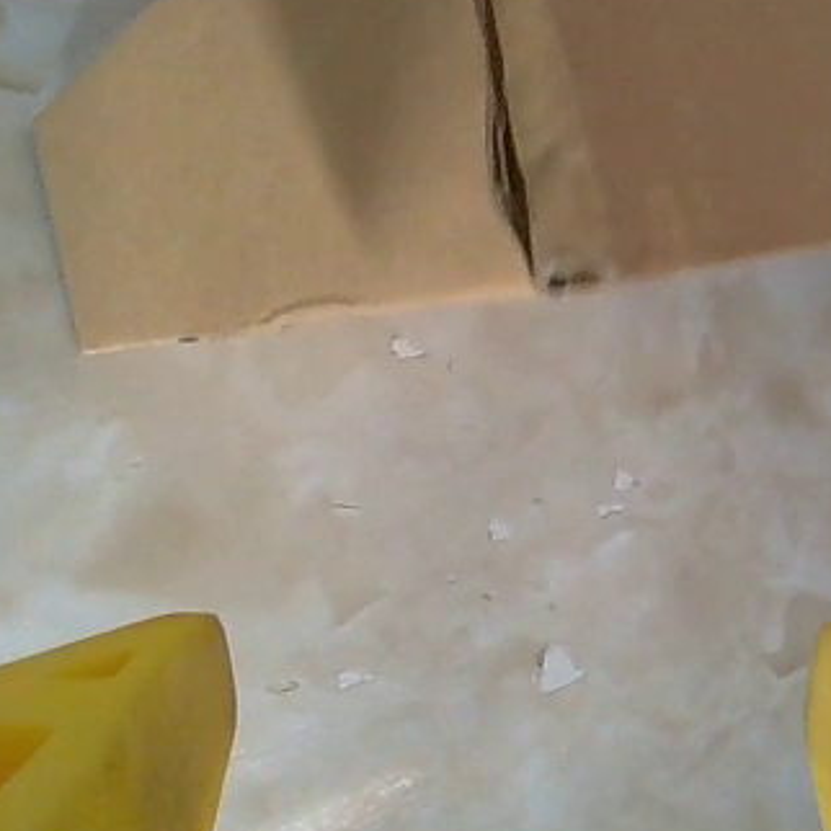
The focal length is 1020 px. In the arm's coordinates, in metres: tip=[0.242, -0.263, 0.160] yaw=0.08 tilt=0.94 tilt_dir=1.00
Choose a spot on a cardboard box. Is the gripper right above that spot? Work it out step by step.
Cardboard box: pixel (543, 45)
Where the gripper would land: (58, 598)
Gap right in the image ≈ 0.001 m
Gap up in the image ≈ 0.063 m
Image right, in the arm's axes = (cos(yaw), sin(yaw)) = (cos(0.08), sin(0.08)) = (0.997, 0.080)
Image up, in the arm's axes = (-sin(yaw), cos(yaw)) = (-0.080, 0.997)
Move = gap right · image right + gap up · image up = 0.001 · (0.997, 0.080) + 0.063 · (-0.080, 0.997) = (-0.004, 0.063) m
Target = tip + move = (0.242, -0.263) + (-0.004, 0.063) = (0.238, -0.200) m
Distance to move = √((-0.004)² + 0.063²) = 0.063 m
Lined up (within 0.02 m)? 0.063 ≥ 0.02, so no
